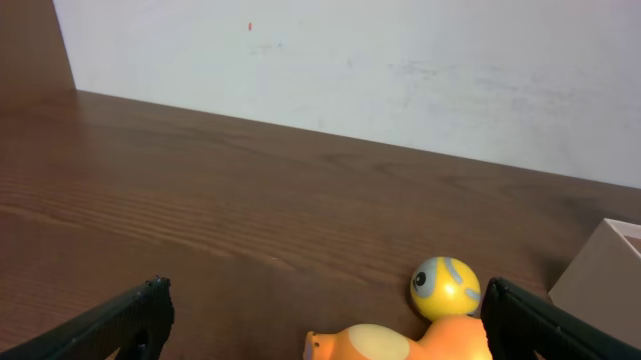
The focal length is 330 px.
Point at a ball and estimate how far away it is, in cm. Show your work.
Pixel: (444, 284)
Opposite edges: (411, 292), (478, 281)
Apparent size = sqrt((478 - 411)^2 + (292 - 281)^2) = 68 px
True size: about 5.6 cm
Distance = focal length * true size / apparent size = 330 * 5.6 / 68 = 27.2 cm
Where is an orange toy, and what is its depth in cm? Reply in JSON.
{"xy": [453, 341], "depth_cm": 21.3}
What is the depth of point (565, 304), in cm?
28.9
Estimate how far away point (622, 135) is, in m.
0.550
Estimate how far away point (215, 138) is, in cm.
54.7
